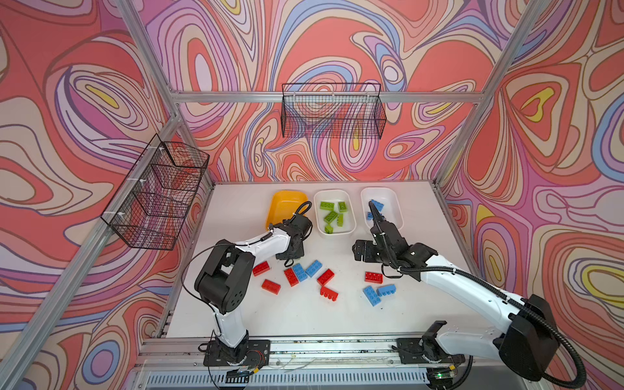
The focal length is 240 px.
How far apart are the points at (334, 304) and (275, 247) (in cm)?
37.0
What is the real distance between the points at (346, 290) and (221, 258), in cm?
53.7
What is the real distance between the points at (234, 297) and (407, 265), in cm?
39.9
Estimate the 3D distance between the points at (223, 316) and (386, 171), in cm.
101.8
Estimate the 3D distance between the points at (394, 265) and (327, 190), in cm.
59.8
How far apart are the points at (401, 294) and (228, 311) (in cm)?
63.8
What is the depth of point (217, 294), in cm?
48.2
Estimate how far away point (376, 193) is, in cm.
112.8
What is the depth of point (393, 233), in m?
0.627
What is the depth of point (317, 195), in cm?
111.0
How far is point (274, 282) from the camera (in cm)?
89.0
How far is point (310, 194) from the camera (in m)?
1.109
